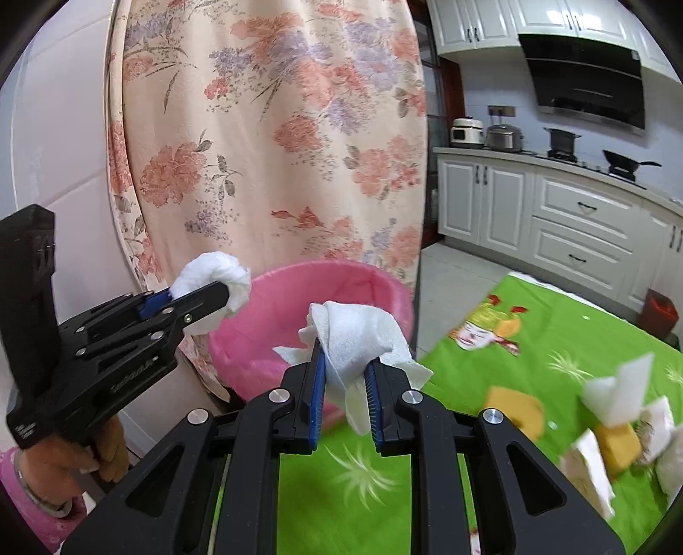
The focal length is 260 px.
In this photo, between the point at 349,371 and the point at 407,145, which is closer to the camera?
the point at 349,371

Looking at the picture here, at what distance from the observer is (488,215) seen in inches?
61.88

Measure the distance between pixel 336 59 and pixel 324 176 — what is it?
0.865ft

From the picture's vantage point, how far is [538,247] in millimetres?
1330

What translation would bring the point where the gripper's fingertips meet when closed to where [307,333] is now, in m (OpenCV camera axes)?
(-0.021, -0.008, 0.014)

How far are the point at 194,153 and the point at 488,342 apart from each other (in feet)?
1.61

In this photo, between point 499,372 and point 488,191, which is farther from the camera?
point 488,191

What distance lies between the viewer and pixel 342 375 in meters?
0.10

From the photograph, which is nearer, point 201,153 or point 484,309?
point 201,153

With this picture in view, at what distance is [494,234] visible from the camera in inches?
62.61

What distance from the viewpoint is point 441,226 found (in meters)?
1.97

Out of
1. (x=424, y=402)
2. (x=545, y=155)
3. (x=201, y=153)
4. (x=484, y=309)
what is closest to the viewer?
(x=424, y=402)

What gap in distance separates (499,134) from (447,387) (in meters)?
1.90

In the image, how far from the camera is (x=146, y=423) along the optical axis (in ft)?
1.20

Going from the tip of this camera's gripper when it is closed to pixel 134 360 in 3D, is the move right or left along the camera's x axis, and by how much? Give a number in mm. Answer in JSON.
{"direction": "left", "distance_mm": 94}

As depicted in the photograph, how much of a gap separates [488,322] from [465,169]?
162.2cm

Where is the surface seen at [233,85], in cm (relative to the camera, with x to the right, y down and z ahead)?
(-18.4, -33.0, 32.0)

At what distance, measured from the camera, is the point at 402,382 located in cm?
8.8

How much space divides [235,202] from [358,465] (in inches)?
16.53

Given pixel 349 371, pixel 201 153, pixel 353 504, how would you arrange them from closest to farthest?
1. pixel 349 371
2. pixel 353 504
3. pixel 201 153

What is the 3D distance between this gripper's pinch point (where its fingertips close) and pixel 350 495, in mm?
157

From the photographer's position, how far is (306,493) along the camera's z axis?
17.9cm

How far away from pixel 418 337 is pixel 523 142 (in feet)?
5.75

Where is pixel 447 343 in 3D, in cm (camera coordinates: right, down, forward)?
(13.7, 8.0, 32.1)

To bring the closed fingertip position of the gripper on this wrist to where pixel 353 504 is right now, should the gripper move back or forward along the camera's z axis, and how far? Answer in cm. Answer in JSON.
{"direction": "forward", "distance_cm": 3.8}

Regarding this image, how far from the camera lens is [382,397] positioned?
0.08 m

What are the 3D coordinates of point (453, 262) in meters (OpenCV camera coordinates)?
(0.802, -0.141, 1.795)
